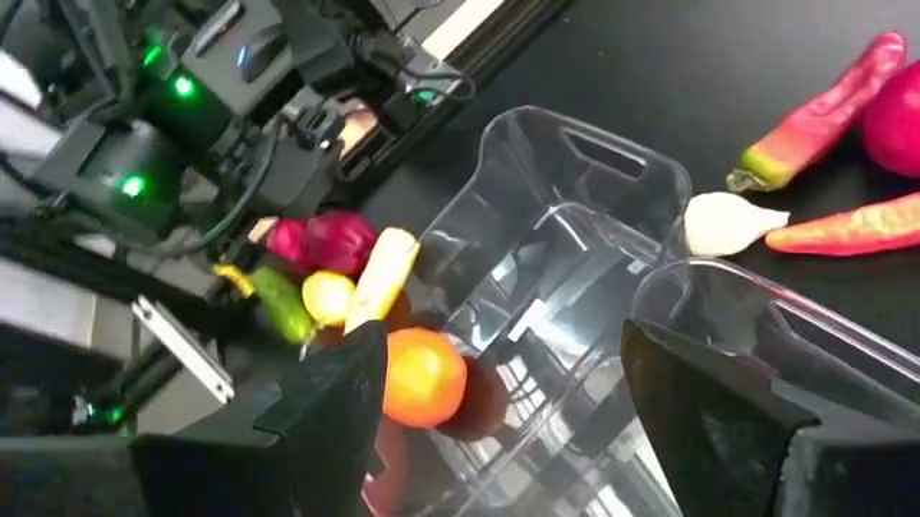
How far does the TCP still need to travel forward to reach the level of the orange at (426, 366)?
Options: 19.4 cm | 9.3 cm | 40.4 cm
19.4 cm
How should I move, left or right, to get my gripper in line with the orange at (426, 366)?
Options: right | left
left
